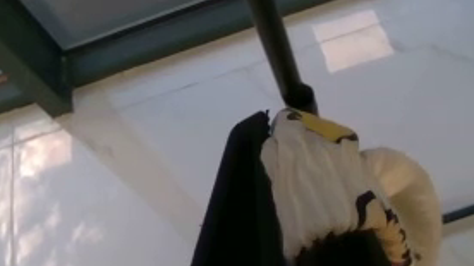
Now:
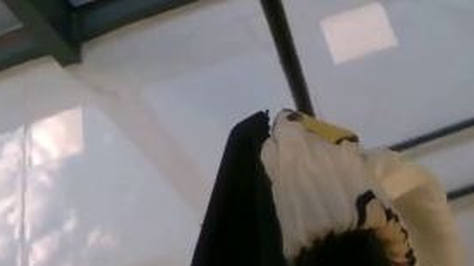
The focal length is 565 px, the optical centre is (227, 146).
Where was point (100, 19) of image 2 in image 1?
[92, 65]
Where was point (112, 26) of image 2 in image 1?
[104, 70]
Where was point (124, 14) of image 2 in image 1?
[117, 58]
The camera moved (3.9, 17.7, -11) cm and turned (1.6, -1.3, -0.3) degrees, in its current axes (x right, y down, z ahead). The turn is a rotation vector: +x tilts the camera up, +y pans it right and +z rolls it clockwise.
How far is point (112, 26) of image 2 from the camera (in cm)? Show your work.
In image 1: (104, 70)
Lens distortion: small
Corrected for the turn = (104, 70) rotated by (-1.6, 1.3, 0.3) degrees = (118, 86)
Disparity in y = 86 - 26 = 60 px
Pixels from centre = 86 - 146 = -60 px
Depth = (focal length · move down - pixels from centre · move ahead) / disparity = (565 · 17.7 - (-60) · (-11)) / 60 = (10000.5 - 660) / 60 = 9340.5 / 60 = 155.7 cm
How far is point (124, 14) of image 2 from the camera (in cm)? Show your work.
In image 1: (117, 58)
Lens distortion: small
Corrected for the turn = (117, 58) rotated by (-1.6, 1.3, 0.3) degrees = (131, 74)
Disparity in y = 74 - 14 = 60 px
Pixels from centre = 74 - 146 = -72 px
Depth = (focal length · move down - pixels from centre · move ahead) / disparity = (565 · 17.7 - (-72) · (-11)) / 60 = (10000.5 - 792) / 60 = 9208.5 / 60 = 153.5 cm
